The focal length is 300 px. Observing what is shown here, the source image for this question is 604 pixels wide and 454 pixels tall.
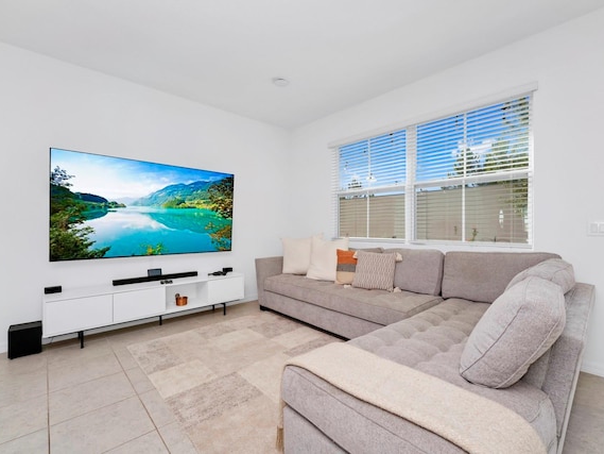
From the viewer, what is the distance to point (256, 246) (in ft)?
14.4

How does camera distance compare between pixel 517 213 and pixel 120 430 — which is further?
pixel 517 213

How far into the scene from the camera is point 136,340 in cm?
287

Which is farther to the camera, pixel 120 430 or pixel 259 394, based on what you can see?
pixel 259 394

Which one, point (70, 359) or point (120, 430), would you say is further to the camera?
point (70, 359)

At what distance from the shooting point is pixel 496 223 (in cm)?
268

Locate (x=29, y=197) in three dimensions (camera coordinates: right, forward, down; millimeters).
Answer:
(-2460, 2731, -269)

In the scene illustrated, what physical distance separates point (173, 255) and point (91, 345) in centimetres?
116

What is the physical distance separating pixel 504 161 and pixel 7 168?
14.4 ft

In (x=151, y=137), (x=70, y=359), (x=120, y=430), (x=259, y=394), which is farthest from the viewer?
(x=151, y=137)

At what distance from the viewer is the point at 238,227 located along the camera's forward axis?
13.7 ft

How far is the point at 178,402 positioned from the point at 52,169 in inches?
93.2

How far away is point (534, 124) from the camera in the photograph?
7.93 ft

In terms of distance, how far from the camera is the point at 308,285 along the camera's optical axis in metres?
3.19

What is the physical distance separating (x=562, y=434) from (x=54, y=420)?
2.46 metres

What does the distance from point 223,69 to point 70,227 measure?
212 cm

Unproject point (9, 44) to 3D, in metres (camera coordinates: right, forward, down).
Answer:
(-2.55, 2.64, -1.59)

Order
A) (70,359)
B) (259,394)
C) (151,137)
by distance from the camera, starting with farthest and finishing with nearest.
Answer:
(151,137)
(70,359)
(259,394)

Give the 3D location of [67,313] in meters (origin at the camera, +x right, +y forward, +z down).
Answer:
(-1.99, 2.56, 0.73)

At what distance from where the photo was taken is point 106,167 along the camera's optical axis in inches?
119

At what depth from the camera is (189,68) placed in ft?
9.80

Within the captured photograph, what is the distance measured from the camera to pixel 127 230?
3.16 meters

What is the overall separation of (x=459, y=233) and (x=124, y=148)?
363 centimetres
